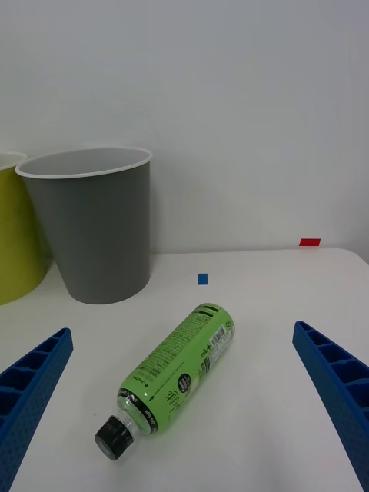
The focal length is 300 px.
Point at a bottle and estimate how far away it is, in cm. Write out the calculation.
Pixel: (181, 362)
Edge pixels: (107, 457), (218, 306)
Size in the image = √((218 - 107)² + (457 - 306)²) = 187 px
Physical size ≈ 20.7 cm
Depth = focal length · physical size / size in the image = 300 · 20.7 / 187 = 33.2 cm
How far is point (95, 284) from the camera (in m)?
0.49
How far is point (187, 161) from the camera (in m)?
0.57
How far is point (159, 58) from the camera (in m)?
0.49
